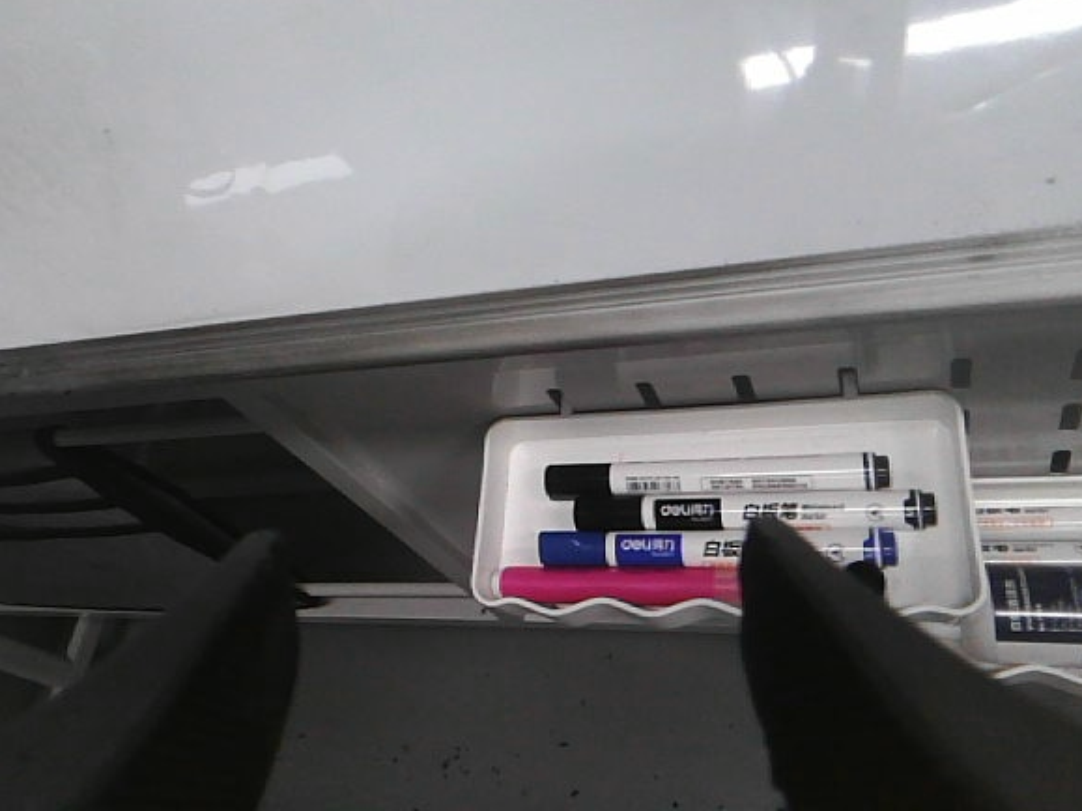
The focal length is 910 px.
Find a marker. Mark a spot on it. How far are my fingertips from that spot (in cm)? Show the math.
Where the fingertips would meet: at (517, 591), depth ≈ 11.7 cm
Marker: at (838, 469), depth ≈ 37.1 cm
Ahead = object depth - fingertip depth = 37.1 - 11.7 = 25.4 cm
Right of the fingertips ≈ 13.1 cm
Down from the fingertips ≈ 1.9 cm
Straight-line distance = √(ahead² + right² + down²) = √(25.4² + 13.1² + 1.9²) = 28.6 cm
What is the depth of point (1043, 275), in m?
0.222
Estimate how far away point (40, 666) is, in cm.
124.3
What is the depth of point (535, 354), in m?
0.276
